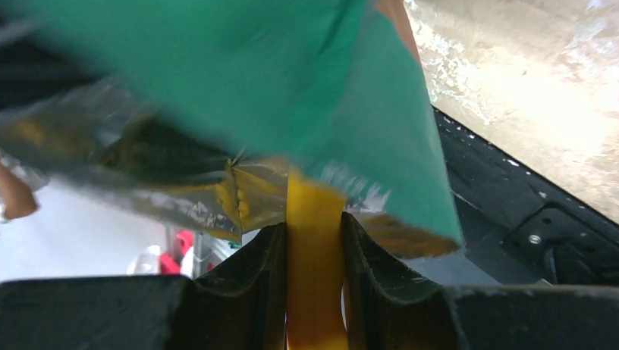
* **the spot at (296, 57) depth:** 101 mm
* **the spot at (359, 301) z-depth:** 78 mm
* **point-to-point distance the spot at (296, 57)–the spot at (266, 175):** 68 mm
* **the spot at (494, 140) distance to camera:** 298 mm
